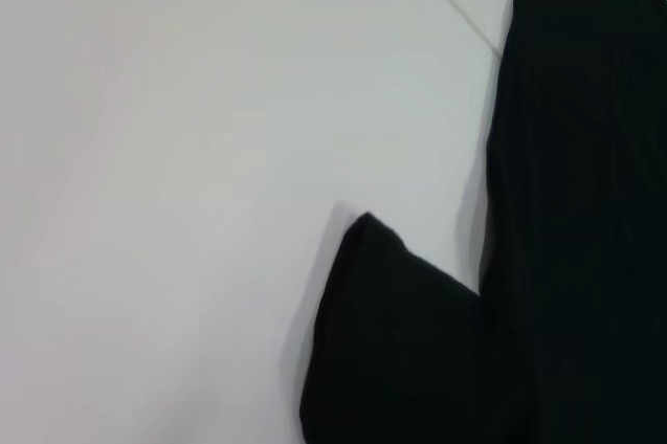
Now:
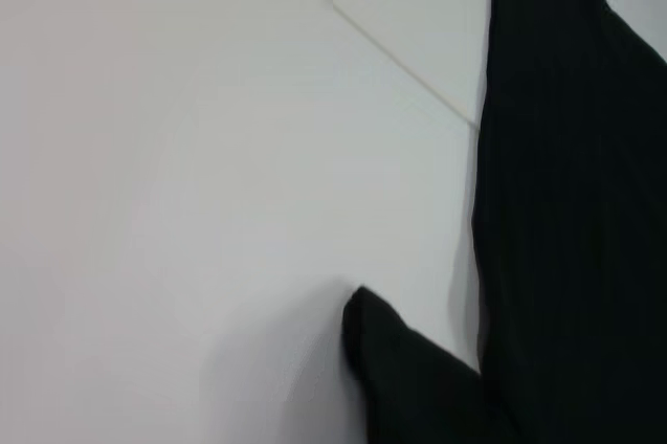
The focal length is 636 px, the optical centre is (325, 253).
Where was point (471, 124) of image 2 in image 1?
[494, 49]
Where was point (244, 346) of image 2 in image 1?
[249, 239]
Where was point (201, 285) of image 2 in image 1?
[209, 170]
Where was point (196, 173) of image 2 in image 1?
[211, 52]
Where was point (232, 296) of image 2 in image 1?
[241, 187]
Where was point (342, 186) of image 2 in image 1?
[360, 93]
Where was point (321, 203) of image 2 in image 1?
[338, 107]
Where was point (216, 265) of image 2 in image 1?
[225, 152]
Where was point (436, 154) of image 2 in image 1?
[456, 76]
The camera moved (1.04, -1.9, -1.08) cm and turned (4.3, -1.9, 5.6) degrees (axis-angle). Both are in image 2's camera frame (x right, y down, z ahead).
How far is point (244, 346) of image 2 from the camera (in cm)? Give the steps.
Match in image 1: (249, 239)
Lens distortion: small
With the camera's turn undone = (249, 239) rotated by (-4.3, 1.9, -5.6) degrees = (272, 293)
Parallax in y = 293 - 346 = -53 px
Pixels from centre = 293 - 253 = 40 px
Depth = (focal length * move down - pixels from centre * move ahead) / parallax = (636 * (-1.9) - 40 * (-1.08)) / (-53) = (-1208.4 - (-43.2)) / (-53) = -1165.2 / (-53) = 22.0 cm
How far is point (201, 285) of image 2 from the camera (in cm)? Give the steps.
Match in image 1: (209, 170)
Lens distortion: small
With the camera's turn undone = (209, 170) rotated by (-4.3, 1.9, -5.6) degrees = (226, 229)
Parallax in y = 229 - 285 = -56 px
Pixels from centre = 229 - 253 = -24 px
Depth = (focal length * move down - pixels from centre * move ahead) / parallax = (636 * (-1.9) - (-24) * (-1.08)) / (-56) = (-1208.4 - 25.92) / (-56) = -1234.32 / (-56) = 22.0 cm
